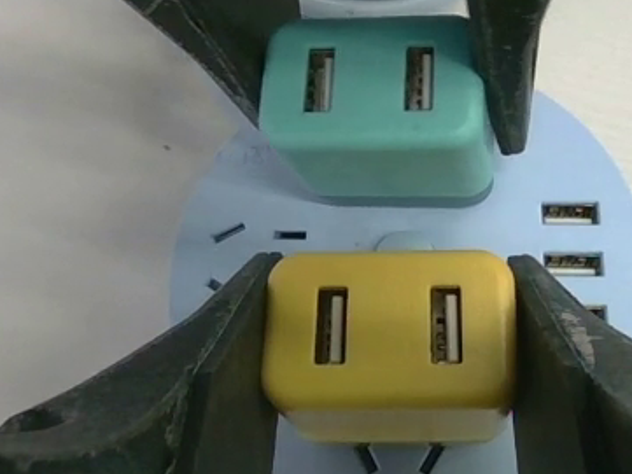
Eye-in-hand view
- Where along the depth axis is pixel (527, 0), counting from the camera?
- 10.2 centimetres
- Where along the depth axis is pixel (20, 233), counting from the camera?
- 21.2 centimetres
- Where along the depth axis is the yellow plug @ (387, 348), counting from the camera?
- 11.5 centimetres
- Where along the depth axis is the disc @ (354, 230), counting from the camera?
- 17.1 centimetres
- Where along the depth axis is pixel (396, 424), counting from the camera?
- 12.2 centimetres
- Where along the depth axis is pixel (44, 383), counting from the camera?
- 19.5 centimetres
